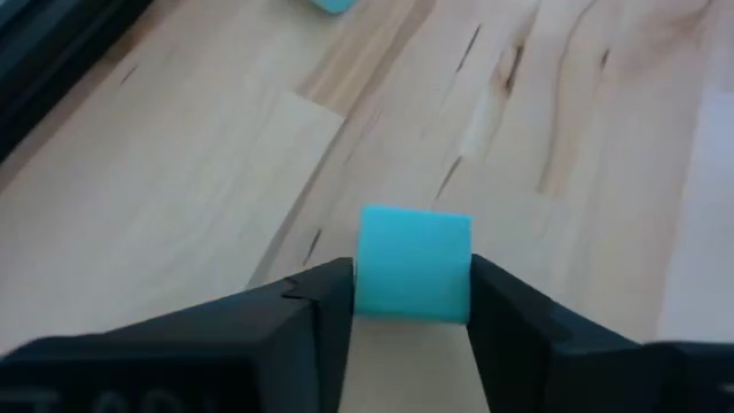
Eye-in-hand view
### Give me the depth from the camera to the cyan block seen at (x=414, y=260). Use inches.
3.8 inches

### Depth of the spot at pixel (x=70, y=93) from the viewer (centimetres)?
13.5 centimetres

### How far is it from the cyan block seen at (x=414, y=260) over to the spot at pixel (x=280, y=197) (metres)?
0.056 metres

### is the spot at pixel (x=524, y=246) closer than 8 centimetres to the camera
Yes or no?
no

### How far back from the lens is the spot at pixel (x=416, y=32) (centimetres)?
15.8 centimetres

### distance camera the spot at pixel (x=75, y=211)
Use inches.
4.8 inches

